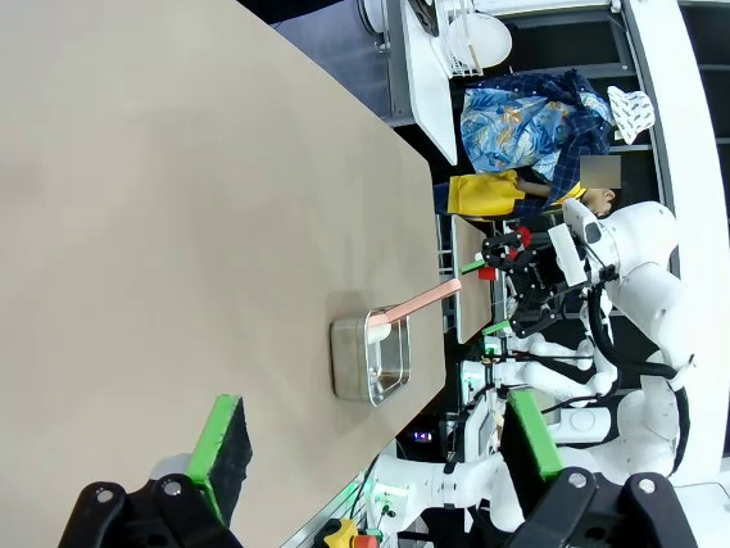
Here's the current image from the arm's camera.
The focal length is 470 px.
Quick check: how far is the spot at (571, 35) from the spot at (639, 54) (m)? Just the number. 0.85
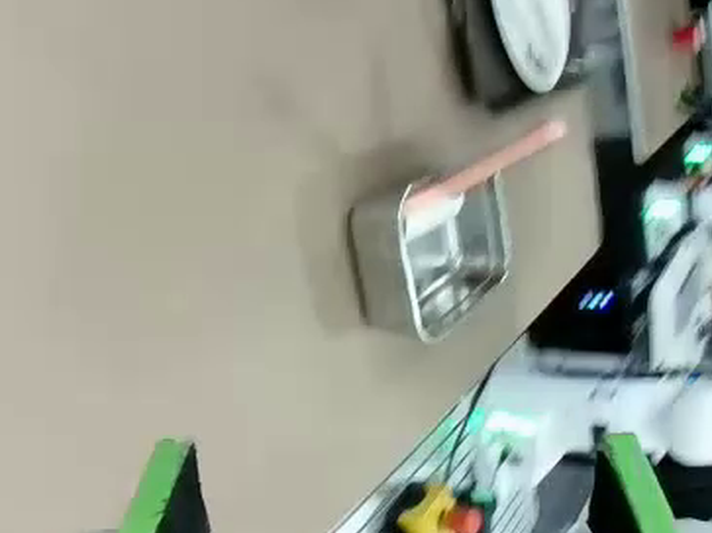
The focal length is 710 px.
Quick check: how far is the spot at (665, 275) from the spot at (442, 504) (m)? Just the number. 1.49
